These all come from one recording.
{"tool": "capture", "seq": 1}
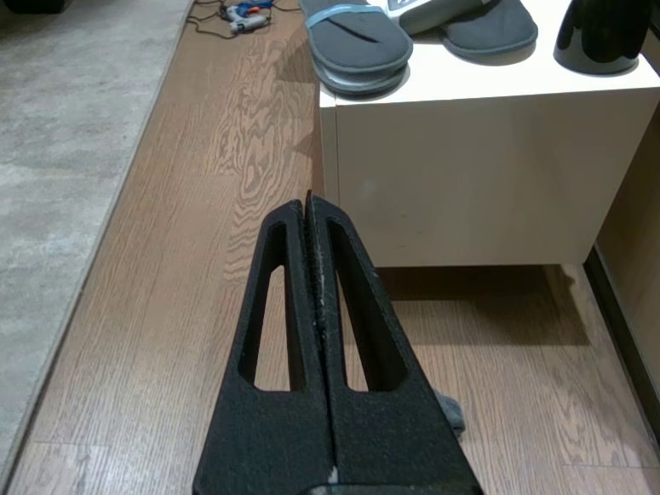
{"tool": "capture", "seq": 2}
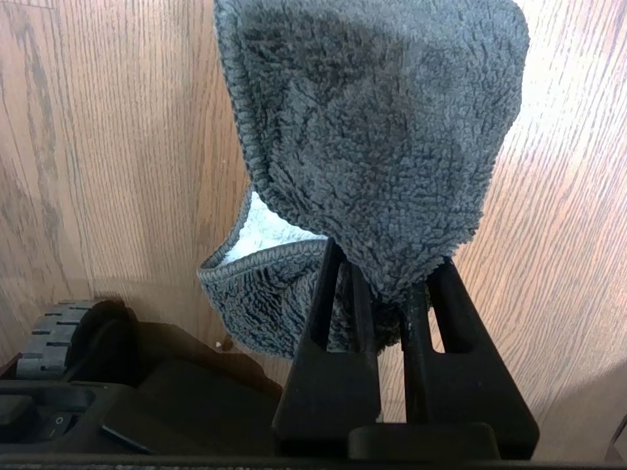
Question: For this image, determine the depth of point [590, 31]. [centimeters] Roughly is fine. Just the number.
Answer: 38

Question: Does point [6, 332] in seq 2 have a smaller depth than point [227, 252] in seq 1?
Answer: Yes.

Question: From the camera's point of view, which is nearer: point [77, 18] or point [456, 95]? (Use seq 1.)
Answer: point [456, 95]

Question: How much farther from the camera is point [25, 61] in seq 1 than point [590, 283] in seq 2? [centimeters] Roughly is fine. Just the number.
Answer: 108

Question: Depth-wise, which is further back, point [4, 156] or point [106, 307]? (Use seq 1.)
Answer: point [4, 156]

